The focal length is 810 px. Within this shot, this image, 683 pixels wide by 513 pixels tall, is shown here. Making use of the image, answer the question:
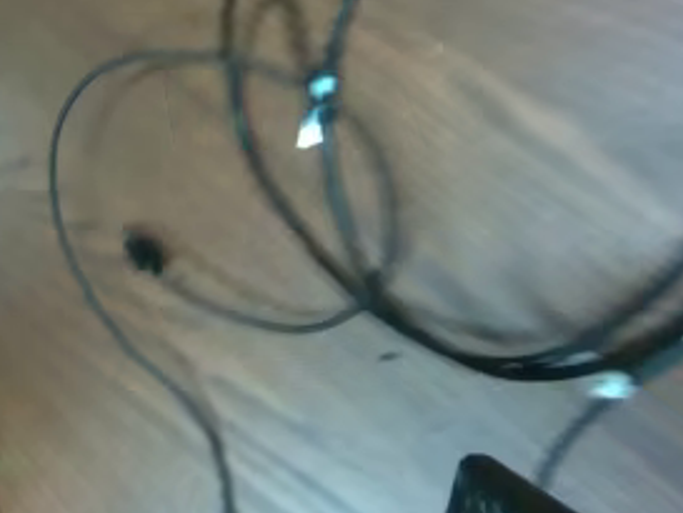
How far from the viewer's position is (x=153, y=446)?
15.85 inches

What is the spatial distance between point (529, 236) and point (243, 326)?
131 millimetres

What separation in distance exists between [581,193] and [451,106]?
58 millimetres

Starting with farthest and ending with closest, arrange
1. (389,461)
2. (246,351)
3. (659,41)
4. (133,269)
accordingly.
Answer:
1. (133,269)
2. (246,351)
3. (389,461)
4. (659,41)

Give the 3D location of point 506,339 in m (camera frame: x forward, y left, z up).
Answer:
(0.329, -0.059, -0.030)

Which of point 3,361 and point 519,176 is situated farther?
point 3,361

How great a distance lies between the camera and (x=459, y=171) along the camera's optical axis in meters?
0.333

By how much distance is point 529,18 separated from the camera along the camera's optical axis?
32.0 centimetres

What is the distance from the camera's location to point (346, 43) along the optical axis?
0.349 m

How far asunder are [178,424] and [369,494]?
0.099m

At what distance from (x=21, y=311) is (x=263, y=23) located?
8.42 inches

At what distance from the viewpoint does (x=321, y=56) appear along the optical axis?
354 millimetres

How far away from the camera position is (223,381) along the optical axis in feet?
1.258

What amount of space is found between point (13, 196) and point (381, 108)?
0.731 ft

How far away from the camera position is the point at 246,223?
374 millimetres

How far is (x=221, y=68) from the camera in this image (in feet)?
1.231

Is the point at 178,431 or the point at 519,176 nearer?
the point at 519,176

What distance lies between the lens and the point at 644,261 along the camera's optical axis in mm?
309

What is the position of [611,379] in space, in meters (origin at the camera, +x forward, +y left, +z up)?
(0.316, -0.091, -0.042)

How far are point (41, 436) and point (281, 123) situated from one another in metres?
0.224

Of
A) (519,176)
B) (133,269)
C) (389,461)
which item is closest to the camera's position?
(519,176)

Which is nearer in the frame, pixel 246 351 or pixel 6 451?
pixel 246 351

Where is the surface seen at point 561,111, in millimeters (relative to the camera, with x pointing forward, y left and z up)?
(317, -77, 53)
